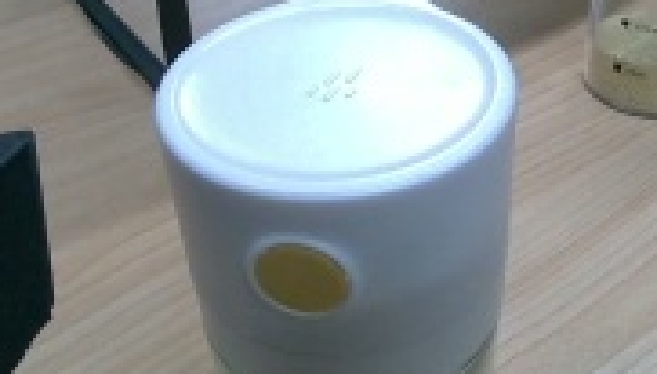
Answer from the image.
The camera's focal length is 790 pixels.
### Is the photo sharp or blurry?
The photo is somewhat blurry, with little fine detail.

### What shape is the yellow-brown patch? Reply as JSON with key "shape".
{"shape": "oval"}

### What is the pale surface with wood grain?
It looks like a wooden tabletop.

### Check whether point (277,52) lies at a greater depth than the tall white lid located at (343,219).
Yes

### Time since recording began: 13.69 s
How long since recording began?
It has been 13.69 s since recording began.

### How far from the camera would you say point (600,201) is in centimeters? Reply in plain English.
It's about 34.4cm away.

